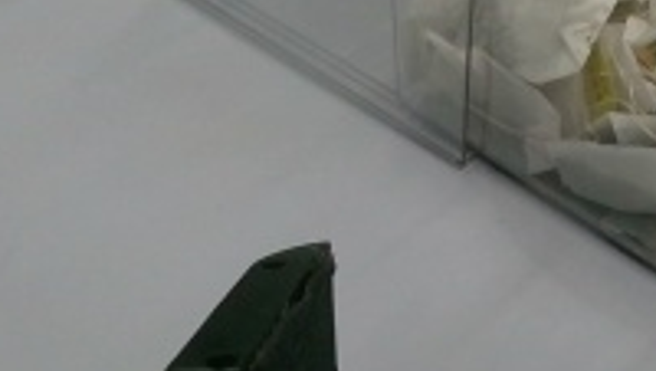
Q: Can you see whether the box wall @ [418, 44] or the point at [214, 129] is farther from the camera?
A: From the camera's viewpoint, the farther of the box wall @ [418, 44] and the point at [214, 129] is the point at [214, 129].
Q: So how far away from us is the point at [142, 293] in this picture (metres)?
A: In this image, the depth of the point at [142, 293] is roughly 0.239 metres.
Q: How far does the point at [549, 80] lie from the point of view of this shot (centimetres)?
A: The camera sees the point at [549, 80] at a depth of 21.6 centimetres.
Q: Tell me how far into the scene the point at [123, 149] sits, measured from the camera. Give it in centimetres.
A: In camera coordinates, the point at [123, 149] has a depth of 28.6 centimetres.
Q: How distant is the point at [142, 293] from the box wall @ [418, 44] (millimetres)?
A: The direct distance between the box wall @ [418, 44] and the point at [142, 293] works out to 122 millimetres.
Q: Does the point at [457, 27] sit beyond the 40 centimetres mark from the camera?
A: no
